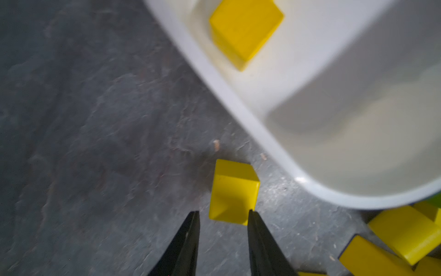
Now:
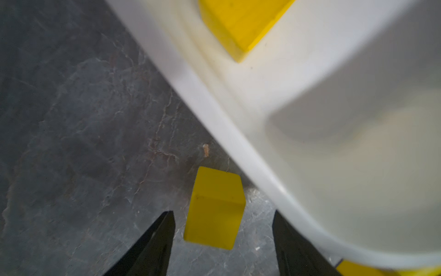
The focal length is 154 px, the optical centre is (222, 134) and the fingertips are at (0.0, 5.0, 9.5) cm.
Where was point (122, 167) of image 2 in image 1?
[146, 163]
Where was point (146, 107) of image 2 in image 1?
[167, 111]
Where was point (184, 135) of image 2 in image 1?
[198, 133]
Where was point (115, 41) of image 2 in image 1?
[144, 60]
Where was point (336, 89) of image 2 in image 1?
[323, 88]
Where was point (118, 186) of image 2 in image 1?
[142, 180]
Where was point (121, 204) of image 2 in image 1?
[143, 197]
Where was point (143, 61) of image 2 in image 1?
[166, 74]
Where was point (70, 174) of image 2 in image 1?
[102, 171]
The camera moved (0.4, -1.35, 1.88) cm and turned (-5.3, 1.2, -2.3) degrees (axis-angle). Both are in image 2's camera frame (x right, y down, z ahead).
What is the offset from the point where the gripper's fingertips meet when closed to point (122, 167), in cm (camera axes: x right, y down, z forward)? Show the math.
In image 1: (146, 163)
Lens distortion: small
Corrected for the turn = (146, 163) rotated by (5.3, -1.2, 2.3) degrees = (142, 146)
Disparity in y = 146 - 167 = -21 px
Pixels from centre = 146 - 134 = 12 px
Depth = (focal length × move down - pixels from centre × move ahead) / disparity = (154 × (-1.35) - 12 × 1.88) / (-21) = (-207.9 - 22.56) / (-21) = -230.46 / (-21) = 11.0 cm
Right of the camera ≈ -7.2 cm
Down from the camera ≈ 2.2 cm
From the fingertips = (right, down, depth) - fingertips = (-7.2, 2.2, 11.0) - (0.0, 5.0, 9.5) = (-7.2, -2.8, 1.5) cm
Is that point where the fingertips would close? no
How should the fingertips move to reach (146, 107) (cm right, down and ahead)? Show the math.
In image 1: (167, 111)
Lens distortion: small
Corrected for the turn = (167, 111) rotated by (5.3, -1.2, 2.3) degrees = (164, 94)
Disparity in x = 164 - 146 = 18 px
Pixels from centre = 164 - 222 = -58 px
Depth = (focal length × move right - pixels from centre × move ahead) / disparity = (154 × 0.4 - (-58) × 1.88) / 18 = (61.6 - (-109.04)) / 18 = 170.64 / 18 = 9.5 cm
Right of the camera ≈ -4.7 cm
Down from the camera ≈ -1.5 cm
From the fingertips = (right, down, depth) - fingertips = (-4.7, -1.5, 9.5) - (0.0, 5.0, 9.5) = (-4.7, -6.5, 0.0) cm
Is that point where the fingertips would close? no
